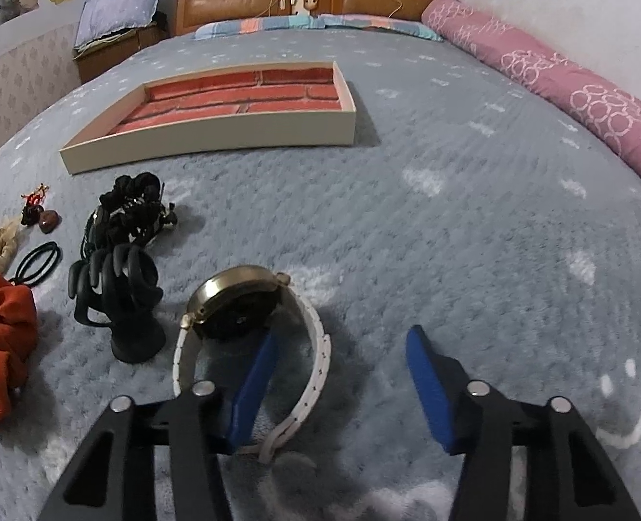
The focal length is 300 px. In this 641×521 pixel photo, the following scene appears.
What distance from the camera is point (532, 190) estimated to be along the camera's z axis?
0.212 metres

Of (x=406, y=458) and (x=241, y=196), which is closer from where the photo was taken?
(x=406, y=458)

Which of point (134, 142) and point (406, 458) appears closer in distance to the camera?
point (406, 458)

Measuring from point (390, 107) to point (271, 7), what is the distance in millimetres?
1687

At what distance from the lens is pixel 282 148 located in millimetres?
253

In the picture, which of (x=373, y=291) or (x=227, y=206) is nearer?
(x=373, y=291)

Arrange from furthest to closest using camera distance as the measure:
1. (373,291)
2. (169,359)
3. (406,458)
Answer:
(373,291), (169,359), (406,458)

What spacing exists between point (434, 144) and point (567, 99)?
1.867 feet

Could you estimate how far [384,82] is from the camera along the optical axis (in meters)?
0.414

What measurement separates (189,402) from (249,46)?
3.294 ft

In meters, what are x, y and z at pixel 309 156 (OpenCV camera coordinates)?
(-0.010, -0.089, 0.244)

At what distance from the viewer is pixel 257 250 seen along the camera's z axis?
17.0 cm

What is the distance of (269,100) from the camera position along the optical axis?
0.340 m

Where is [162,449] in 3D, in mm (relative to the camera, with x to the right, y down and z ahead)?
(-67, 79, 92)

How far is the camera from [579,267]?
0.150m

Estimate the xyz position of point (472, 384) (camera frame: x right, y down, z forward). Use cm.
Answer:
(4.4, 3.7, 7.3)

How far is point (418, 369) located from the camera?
9.7 centimetres

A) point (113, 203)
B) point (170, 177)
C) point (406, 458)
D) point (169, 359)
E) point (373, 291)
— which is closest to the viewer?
point (406, 458)

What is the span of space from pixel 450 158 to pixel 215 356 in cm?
24.6

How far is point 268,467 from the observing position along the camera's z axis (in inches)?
3.64

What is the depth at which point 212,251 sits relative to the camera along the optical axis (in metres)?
0.171

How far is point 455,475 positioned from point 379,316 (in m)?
0.082

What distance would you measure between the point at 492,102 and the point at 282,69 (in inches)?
13.92
